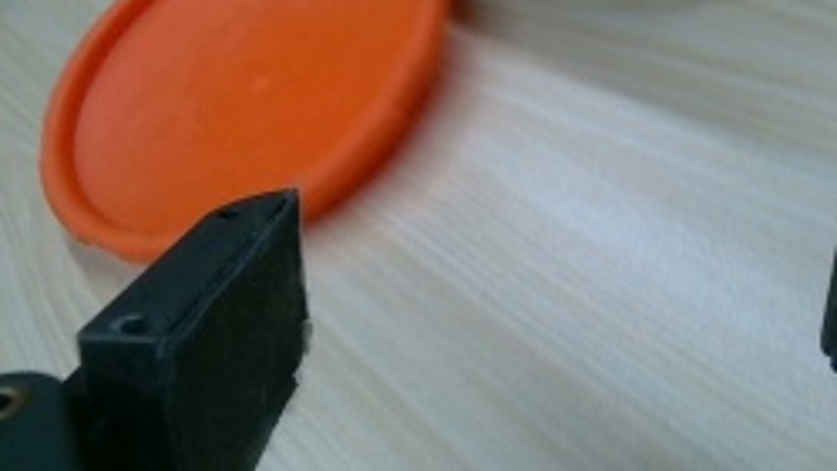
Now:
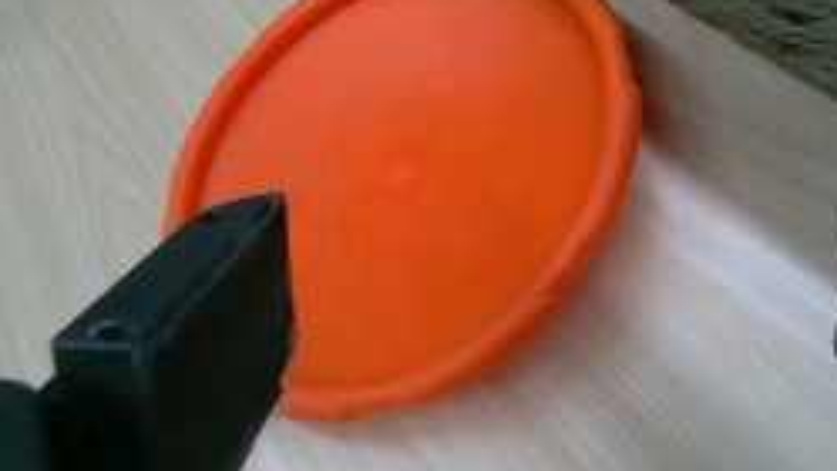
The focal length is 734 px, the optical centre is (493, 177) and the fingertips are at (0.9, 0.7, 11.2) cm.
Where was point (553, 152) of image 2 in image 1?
[378, 34]
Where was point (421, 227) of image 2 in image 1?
[275, 117]
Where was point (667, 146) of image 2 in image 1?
[474, 25]
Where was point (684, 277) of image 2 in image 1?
[490, 109]
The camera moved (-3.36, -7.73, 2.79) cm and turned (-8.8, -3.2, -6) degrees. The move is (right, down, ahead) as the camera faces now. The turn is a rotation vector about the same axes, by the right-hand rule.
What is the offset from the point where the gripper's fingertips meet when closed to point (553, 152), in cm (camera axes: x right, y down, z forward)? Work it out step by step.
Same point in image 1: (378, 34)
Lens distortion: small
Corrected for the turn = (378, 34) rotated by (8.8, 3.2, 6) degrees = (438, -96)
Disparity in y = -96 − 152 = -248 px
Pixels from centre = -96 − 177 = -273 px
Depth = (focal length × move down − pixels from centre × move ahead) / disparity = (734 × (-7.73) − (-273) × 2.79) / (-248) = (-5673.82 − (-761.67)) / (-248) = -4912.15 / (-248) = 19.8 cm
Right of the camera = (x − centre x) × depth / focal length = (553 − 493) × 19.8 / 734 = 1.6 cm
Down from the camera = (y − centre y) × depth / focal length = (152 − 177) × 19.8 / 734 = -0.7 cm
From the fingertips = (right, down, depth) − fingertips = (1.6, -0.7, 19.8) − (0.9, 0.7, 11.2) = (0.7, -1.4, 8.6) cm
Would closing now pinch that exact spot? no
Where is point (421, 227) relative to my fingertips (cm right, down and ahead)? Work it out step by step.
Same point in image 1: (275, 117)
Lens distortion: small
Corrected for the turn = (275, 117) rotated by (8.8, 3.2, 6) degrees = (327, -18)
Disparity in y = -18 − 227 = -245 px
Pixels from centre = -18 − 177 = -195 px
Depth = (focal length × move down − pixels from centre × move ahead) / disparity = (734 × (-7.73) − (-195) × 2.79) / (-245) = (-5673.82 − (-544.05)) / (-245) = -5129.77 / (-245) = 20.9 cm
Right of the camera = (x − centre x) × depth / focal length = (421 − 493) × 20.9 / 734 = -2.1 cm
Down from the camera = (y − centre y) × depth / focal length = (227 − 177) × 20.9 / 734 = 1.4 cm
From the fingertips = (right, down, depth) − fingertips = (-2.1, 1.4, 20.9) − (0.9, 0.7, 11.2) = (-3.0, 0.7, 9.7) cm
Would closing now pinch that exact spot? no
